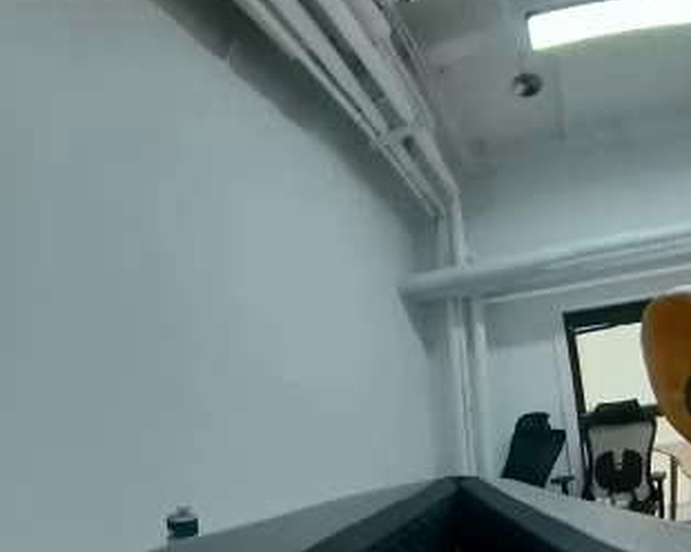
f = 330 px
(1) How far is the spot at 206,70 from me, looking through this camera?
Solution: 1.44 m
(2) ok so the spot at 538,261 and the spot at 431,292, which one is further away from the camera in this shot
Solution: the spot at 431,292
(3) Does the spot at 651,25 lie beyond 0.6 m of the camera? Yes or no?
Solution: yes
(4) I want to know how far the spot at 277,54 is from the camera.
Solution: 1.86 m
